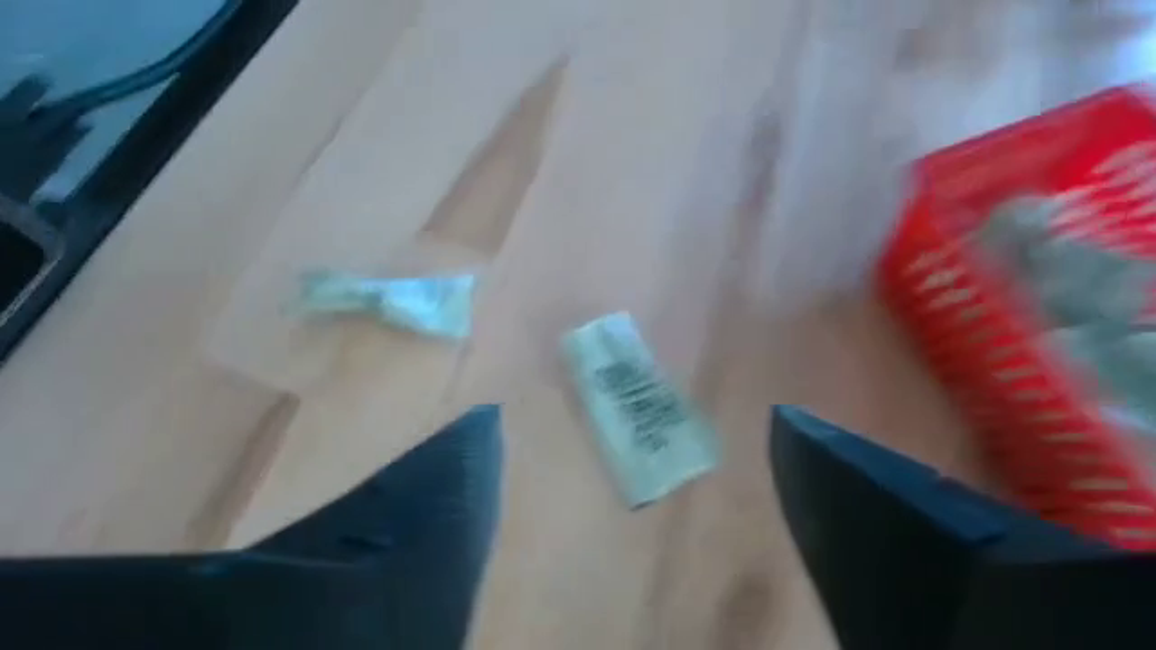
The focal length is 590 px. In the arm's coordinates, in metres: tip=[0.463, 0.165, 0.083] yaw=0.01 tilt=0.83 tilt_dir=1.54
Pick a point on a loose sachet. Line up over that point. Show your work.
Loose sachet: at (634, 430)
Where the gripper would land: (604, 509)
Gap right in the image ≈ 0.010 m
Gap up in the image ≈ 0.026 m
Image right, in the arm's axes = (cos(yaw), sin(yaw)) = (cos(0.01), sin(0.01)) = (1.000, 0.010)
Image up, in the arm's axes = (-sin(yaw), cos(yaw)) = (-0.010, 1.000)
Move = gap right × image right + gap up × image up = 0.010 × (1.000, 0.010) + 0.026 × (-0.010, 1.000) = (0.010, 0.026) m
Target = tip + move = (0.463, 0.165) + (0.010, 0.026) = (0.473, 0.191) m
Distance to move = √(0.010² + 0.026²) = 0.028 m
Lined up before the move (within 0.02 m)? 0.028 ≥ 0.02, so no
